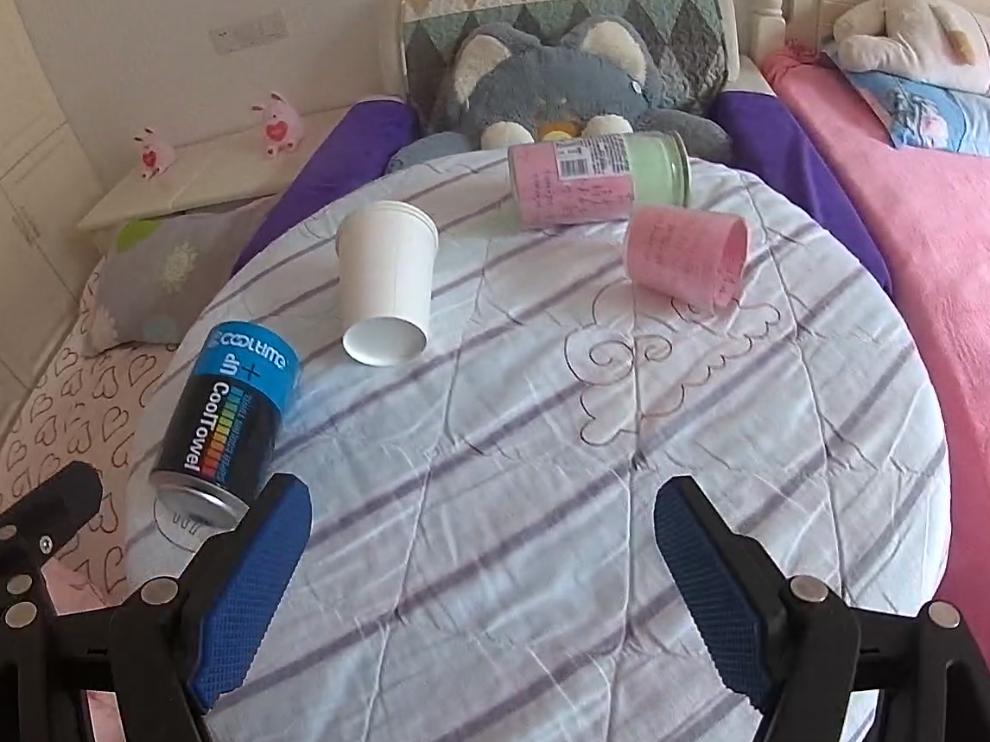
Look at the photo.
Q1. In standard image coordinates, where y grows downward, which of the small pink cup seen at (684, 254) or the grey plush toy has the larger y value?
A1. the small pink cup

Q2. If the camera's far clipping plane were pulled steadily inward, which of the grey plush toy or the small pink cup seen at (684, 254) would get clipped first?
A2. the grey plush toy

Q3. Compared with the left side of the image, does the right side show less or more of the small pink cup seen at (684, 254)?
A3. more

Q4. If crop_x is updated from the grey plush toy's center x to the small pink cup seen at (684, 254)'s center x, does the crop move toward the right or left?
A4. right

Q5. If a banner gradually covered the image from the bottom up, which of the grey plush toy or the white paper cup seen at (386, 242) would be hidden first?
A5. the white paper cup

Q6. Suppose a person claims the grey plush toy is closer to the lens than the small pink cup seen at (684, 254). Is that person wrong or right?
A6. wrong

